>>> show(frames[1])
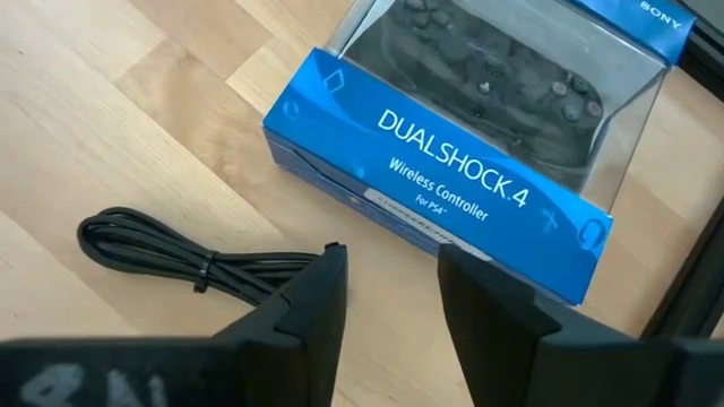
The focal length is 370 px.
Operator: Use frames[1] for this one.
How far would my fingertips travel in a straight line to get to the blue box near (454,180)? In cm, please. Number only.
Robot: 7.7
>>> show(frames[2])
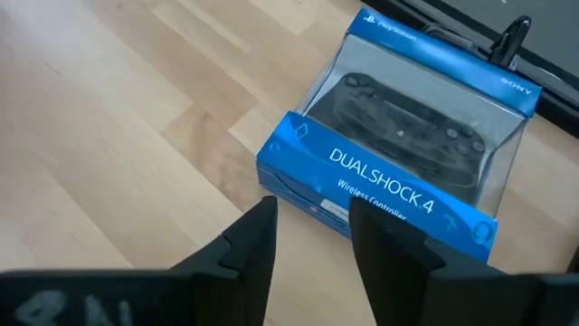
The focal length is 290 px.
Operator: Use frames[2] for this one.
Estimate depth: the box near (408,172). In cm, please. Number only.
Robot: 23.0
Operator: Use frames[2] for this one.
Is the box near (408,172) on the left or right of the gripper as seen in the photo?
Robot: right
